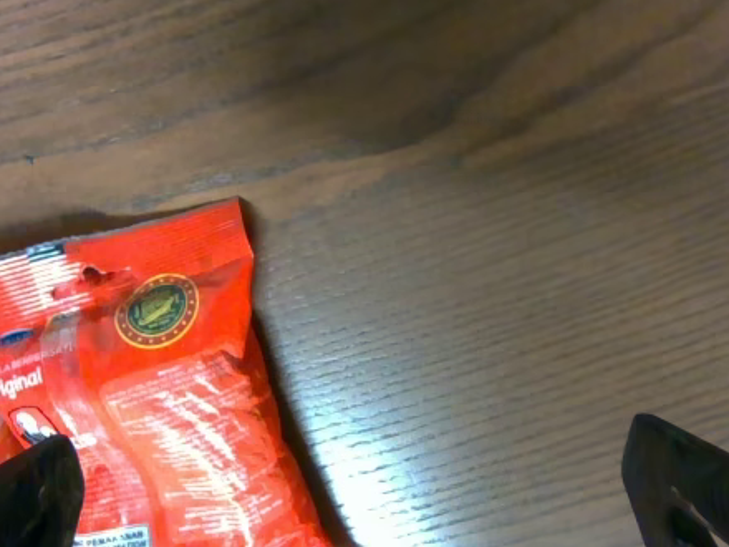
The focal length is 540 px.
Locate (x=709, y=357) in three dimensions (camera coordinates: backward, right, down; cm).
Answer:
(-21.3, 13.4, 3.2)

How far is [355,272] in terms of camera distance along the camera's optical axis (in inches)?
8.06

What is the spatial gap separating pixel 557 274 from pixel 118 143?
0.567ft

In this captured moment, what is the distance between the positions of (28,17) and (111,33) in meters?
0.031

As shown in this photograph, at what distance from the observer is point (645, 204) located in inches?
8.12

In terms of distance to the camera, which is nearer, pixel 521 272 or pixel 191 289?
pixel 191 289

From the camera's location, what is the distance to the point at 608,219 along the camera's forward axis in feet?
0.677

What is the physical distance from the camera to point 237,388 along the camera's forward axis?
6.96 inches

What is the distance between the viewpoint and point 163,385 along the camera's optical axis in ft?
0.559

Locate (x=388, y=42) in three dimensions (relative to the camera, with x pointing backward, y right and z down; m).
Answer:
(-0.197, 0.009, -0.085)

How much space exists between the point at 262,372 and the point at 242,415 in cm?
1.8

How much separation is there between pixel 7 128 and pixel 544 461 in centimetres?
24.3

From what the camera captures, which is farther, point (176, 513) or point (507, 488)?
point (507, 488)

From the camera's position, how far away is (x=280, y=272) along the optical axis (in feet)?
0.668

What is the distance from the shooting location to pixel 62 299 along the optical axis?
0.597 ft

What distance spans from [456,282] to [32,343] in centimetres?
15.2

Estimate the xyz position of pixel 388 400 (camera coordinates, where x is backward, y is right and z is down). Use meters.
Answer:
(-0.210, 0.009, 0.049)

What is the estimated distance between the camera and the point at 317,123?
0.199 m

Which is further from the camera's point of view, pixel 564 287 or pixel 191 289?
pixel 564 287

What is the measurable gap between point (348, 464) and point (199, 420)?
6.8cm

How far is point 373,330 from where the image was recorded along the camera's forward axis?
207 millimetres
